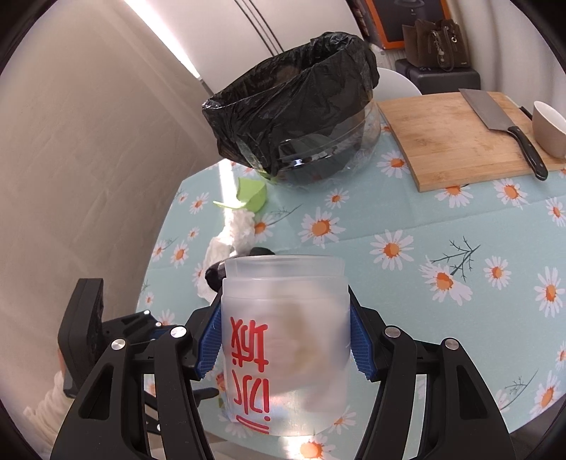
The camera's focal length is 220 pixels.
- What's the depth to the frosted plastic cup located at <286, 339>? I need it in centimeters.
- About 7.8 cm
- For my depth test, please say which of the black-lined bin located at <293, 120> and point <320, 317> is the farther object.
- The black-lined bin located at <293, 120>
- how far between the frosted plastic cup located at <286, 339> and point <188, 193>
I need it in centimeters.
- About 56.7 cm
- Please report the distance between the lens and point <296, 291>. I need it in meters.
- About 0.085 m
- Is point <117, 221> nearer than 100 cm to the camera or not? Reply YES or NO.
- YES
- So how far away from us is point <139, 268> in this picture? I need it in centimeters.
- About 63.6 cm
